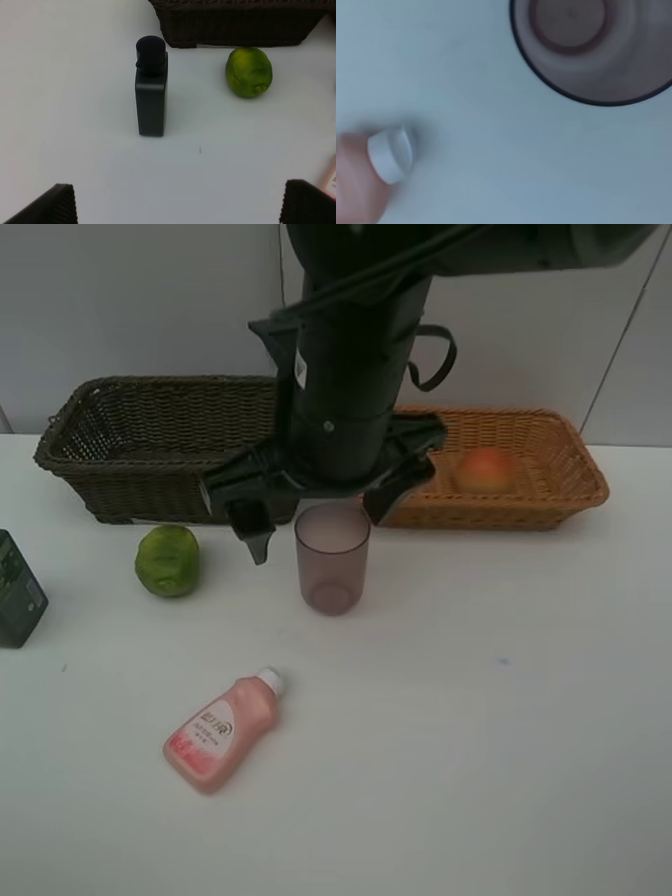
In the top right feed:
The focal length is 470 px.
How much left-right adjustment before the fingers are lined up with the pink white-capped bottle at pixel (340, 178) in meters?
left: 0.080
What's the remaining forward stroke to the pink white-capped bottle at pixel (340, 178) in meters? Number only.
0.107
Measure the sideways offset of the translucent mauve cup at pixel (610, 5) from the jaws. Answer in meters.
right: 0.064
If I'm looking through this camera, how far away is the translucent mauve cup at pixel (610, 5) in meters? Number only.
0.264
